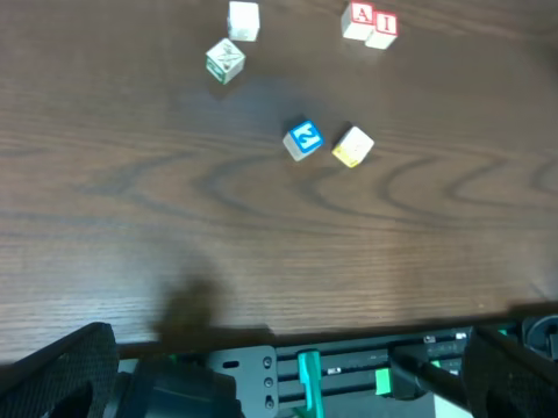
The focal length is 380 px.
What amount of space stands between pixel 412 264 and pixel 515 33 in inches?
15.14

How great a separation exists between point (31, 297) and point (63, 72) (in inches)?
8.97

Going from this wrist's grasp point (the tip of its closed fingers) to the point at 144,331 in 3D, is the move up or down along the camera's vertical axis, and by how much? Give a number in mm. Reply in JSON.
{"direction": "down", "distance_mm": 87}

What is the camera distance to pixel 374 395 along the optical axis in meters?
0.396

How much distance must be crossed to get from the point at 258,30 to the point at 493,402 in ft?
1.486

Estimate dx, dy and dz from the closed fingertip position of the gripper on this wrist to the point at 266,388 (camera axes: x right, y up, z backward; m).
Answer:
(-0.013, -0.138, -0.265)

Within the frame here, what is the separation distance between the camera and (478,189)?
485 millimetres

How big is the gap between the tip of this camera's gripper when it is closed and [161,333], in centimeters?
31.8

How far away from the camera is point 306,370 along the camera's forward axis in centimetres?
37.3

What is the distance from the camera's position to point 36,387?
0.069 meters

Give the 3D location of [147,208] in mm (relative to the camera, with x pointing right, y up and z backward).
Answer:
(-135, 1, -391)

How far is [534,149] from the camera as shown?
0.516 meters

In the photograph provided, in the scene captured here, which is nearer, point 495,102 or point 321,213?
point 321,213

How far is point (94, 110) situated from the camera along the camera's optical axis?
0.393m

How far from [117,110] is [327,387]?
0.360 m

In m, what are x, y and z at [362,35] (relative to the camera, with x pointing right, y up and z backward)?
(0.104, 0.217, -0.467)

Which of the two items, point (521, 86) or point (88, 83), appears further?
point (521, 86)

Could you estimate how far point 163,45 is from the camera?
16.54 inches

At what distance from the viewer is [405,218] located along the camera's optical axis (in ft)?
1.492

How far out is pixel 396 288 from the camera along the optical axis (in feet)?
1.441

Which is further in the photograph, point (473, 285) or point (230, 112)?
point (473, 285)

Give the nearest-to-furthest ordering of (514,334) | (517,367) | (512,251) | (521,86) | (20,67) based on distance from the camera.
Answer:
(517,367) < (20,67) < (514,334) < (512,251) < (521,86)

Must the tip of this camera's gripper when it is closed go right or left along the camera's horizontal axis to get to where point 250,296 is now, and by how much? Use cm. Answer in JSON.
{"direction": "left", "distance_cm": 3.1}

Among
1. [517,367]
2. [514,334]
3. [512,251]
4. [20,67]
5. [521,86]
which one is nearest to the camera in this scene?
[517,367]

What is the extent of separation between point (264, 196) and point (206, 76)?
151 millimetres

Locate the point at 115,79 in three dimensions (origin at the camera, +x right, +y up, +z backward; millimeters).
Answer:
(-173, 138, -403)

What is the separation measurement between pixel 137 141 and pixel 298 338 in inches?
10.63
